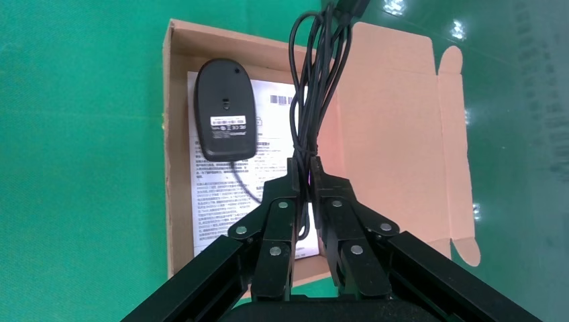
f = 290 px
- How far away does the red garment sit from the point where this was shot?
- Not found
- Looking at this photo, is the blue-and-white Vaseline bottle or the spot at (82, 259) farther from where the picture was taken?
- Not in frame
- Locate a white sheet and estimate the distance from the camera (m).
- (222, 202), 0.295m
